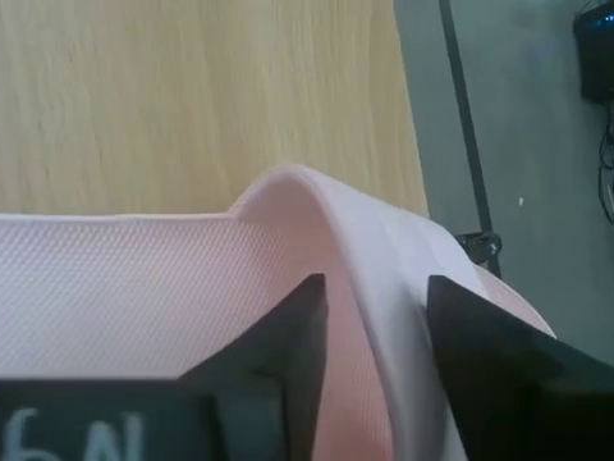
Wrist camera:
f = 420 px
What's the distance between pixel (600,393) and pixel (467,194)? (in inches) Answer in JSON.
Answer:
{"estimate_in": 67.1}
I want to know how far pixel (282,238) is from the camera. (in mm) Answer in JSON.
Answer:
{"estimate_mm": 158}
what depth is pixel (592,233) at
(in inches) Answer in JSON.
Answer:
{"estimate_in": 83.8}
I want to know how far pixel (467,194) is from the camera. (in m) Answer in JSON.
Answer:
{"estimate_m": 1.634}
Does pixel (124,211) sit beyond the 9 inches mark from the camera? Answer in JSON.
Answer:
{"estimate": false}
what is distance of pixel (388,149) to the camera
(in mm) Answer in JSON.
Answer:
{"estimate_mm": 204}
